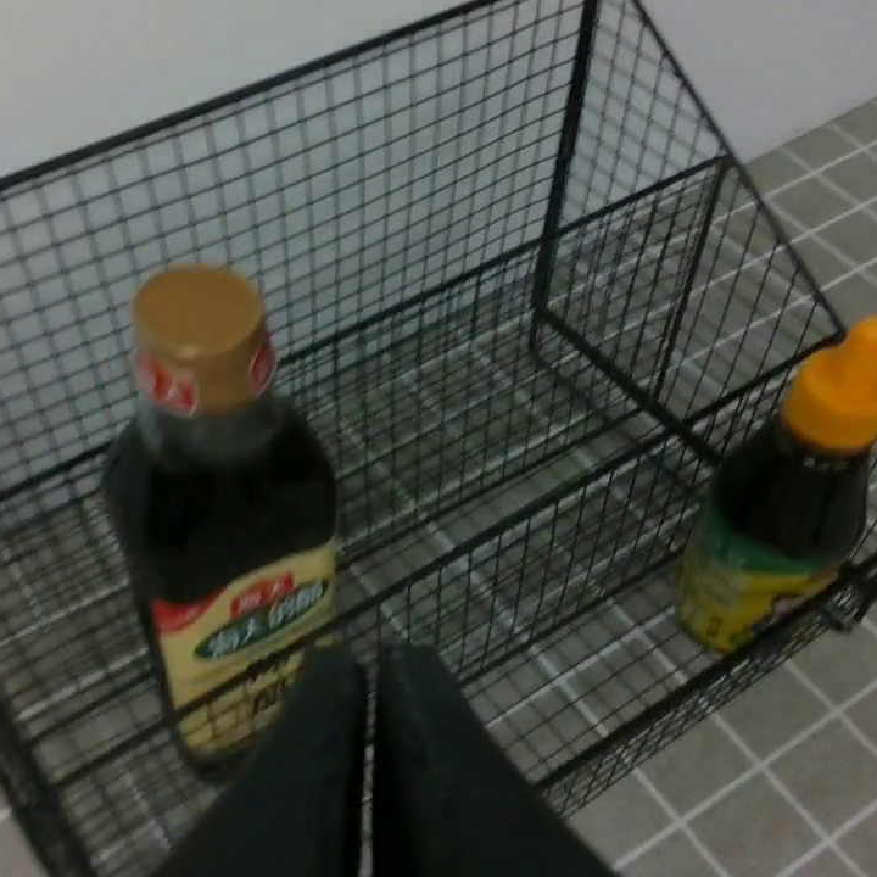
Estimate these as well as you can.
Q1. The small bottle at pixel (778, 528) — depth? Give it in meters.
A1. approx. 0.417 m

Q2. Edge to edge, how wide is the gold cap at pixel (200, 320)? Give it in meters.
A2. approx. 0.033 m

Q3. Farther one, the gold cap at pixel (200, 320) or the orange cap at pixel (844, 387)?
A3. the orange cap

